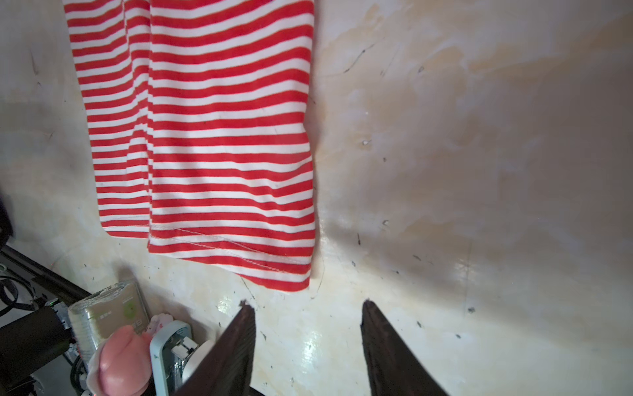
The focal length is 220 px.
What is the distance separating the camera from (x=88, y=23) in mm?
171

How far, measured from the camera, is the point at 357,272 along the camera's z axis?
12.6cm

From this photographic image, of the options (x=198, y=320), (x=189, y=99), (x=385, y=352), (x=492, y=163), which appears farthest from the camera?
(x=198, y=320)

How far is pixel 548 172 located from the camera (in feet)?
0.279

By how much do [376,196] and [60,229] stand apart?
0.385 m

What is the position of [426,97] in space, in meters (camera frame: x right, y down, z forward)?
(0.051, -0.037, 0.096)

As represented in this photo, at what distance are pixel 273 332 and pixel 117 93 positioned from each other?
210 millimetres

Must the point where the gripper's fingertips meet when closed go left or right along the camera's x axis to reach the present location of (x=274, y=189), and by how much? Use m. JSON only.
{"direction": "left", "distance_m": 0.018}

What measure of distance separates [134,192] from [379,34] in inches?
8.42

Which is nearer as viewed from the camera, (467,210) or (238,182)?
(467,210)

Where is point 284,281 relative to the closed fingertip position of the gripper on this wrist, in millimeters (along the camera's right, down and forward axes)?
(-13, 0, 34)

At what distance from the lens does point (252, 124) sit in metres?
0.127

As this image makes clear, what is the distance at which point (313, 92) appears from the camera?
0.384ft

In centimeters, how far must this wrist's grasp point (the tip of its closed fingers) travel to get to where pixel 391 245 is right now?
5.4

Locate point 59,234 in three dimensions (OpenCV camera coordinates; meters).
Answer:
(-0.319, 0.056, 0.284)

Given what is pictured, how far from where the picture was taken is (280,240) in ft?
0.449

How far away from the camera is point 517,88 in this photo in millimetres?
84

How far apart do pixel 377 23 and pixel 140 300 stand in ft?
0.978

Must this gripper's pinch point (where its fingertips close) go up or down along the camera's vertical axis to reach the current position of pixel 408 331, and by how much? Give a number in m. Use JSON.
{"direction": "down", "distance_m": 0.022}

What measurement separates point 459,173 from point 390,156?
1.15 inches

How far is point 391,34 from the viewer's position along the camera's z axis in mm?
97

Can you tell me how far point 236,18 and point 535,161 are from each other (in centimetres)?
15.4

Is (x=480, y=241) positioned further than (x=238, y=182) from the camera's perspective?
No

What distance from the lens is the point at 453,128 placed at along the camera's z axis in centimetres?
9.4

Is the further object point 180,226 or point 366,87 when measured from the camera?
point 180,226

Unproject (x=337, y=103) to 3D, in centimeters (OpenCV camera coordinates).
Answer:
(1.5, -4.0, 11.3)

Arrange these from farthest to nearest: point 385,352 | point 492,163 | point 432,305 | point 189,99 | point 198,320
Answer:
1. point 198,320
2. point 189,99
3. point 432,305
4. point 492,163
5. point 385,352
